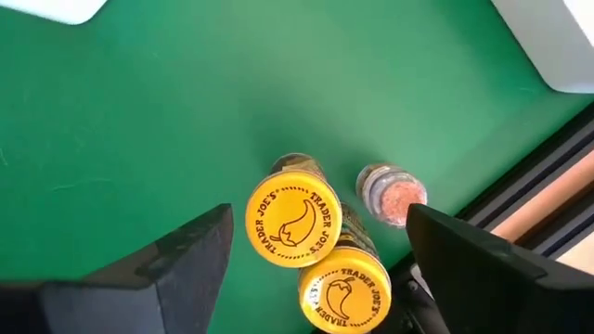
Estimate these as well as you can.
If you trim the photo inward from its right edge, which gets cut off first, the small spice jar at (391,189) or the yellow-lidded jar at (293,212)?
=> the small spice jar
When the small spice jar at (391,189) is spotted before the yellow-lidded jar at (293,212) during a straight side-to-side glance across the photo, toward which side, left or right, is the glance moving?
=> left
